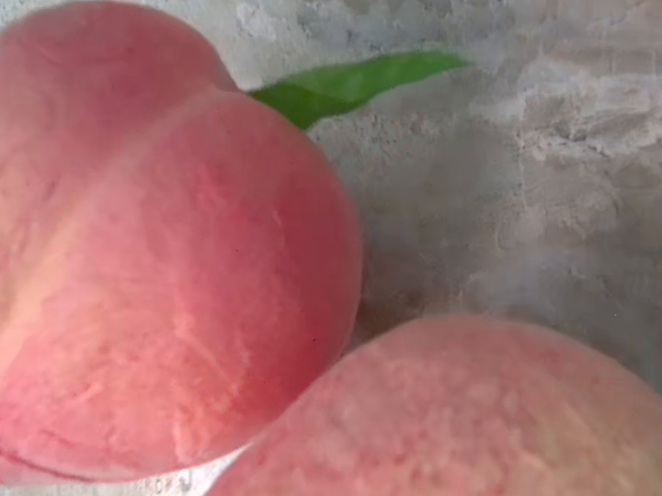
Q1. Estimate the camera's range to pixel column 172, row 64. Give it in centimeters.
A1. 10.0 cm.

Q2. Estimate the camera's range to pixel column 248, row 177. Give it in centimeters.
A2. 9.1 cm.

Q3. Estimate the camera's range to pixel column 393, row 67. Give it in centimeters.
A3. 15.5 cm.

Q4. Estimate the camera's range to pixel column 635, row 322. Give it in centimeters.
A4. 11.6 cm.

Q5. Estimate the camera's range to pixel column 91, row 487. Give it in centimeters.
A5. 15.8 cm.

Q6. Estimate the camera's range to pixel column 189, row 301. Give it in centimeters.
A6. 8.4 cm.

